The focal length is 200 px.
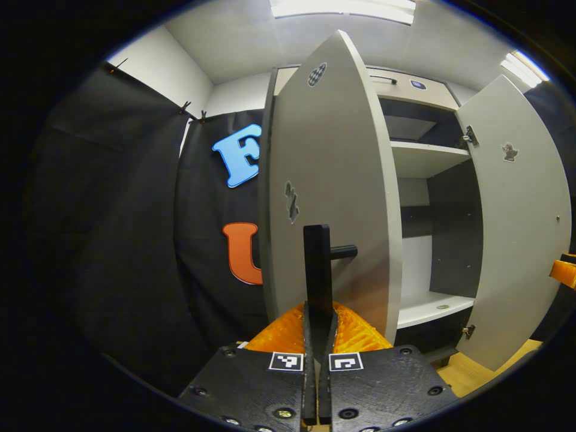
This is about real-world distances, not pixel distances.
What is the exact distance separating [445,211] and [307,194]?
495 mm

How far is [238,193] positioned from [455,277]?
81.3 cm

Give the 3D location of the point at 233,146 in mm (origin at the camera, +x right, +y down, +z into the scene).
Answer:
(-249, -343, 771)

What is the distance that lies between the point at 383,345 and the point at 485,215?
40.4cm

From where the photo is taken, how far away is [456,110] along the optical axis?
0.849ft

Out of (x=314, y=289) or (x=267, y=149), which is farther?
(x=267, y=149)

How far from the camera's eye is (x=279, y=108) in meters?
0.303

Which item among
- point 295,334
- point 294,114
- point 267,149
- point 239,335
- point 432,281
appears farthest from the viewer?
point 239,335

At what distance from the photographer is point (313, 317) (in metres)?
0.113

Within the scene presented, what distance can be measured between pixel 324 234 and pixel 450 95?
22.08 inches

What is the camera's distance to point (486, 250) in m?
0.211

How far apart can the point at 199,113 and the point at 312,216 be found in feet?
3.395

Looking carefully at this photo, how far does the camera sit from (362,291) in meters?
0.126

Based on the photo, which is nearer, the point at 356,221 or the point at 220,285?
the point at 356,221

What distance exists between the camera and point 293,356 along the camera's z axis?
0.062 m

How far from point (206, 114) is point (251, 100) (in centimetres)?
46.9

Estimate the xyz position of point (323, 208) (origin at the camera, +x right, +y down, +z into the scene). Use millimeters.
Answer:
(33, -8, 176)

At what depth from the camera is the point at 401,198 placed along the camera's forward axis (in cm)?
52.9

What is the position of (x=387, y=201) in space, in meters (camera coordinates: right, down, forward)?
(0.063, -0.011, 0.110)

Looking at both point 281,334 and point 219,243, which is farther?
point 219,243

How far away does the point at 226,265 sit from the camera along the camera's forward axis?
2.149 feet

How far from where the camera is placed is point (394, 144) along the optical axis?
0.284 metres

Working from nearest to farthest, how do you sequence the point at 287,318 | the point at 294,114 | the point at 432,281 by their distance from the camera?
1. the point at 287,318
2. the point at 294,114
3. the point at 432,281
